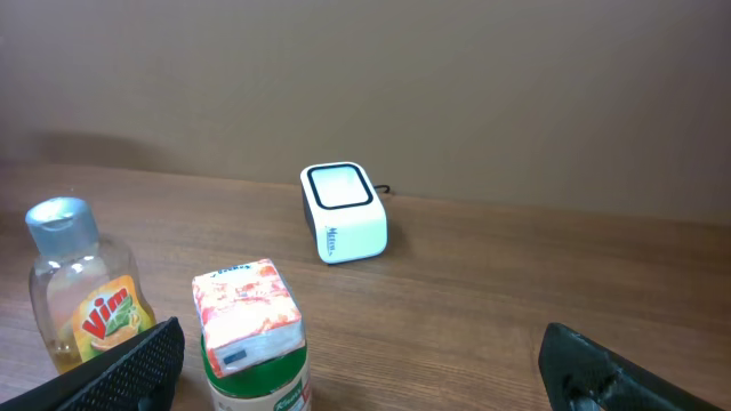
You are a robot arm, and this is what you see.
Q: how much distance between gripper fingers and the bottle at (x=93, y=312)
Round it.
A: 22 centimetres
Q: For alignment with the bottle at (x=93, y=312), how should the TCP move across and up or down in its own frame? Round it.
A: 17 centimetres left, 9 centimetres down
